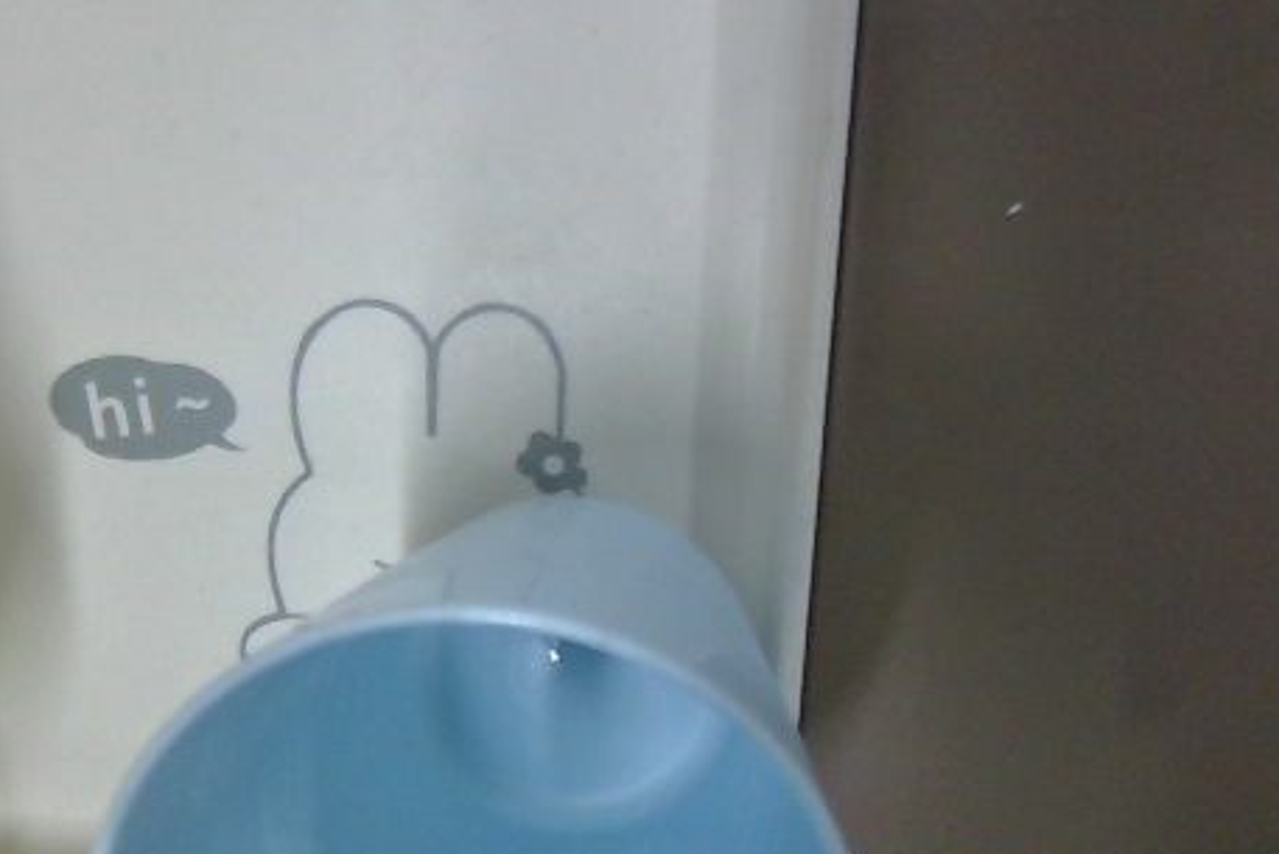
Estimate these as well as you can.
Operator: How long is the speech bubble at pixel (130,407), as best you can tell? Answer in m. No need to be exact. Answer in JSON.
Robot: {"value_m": 0.03}
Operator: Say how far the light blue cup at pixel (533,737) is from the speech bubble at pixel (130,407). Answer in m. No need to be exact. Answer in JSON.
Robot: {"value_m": 0.08}
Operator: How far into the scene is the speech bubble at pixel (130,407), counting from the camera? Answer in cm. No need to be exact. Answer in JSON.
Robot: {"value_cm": 20}
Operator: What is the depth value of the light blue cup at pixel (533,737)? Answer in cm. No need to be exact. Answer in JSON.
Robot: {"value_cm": 21}
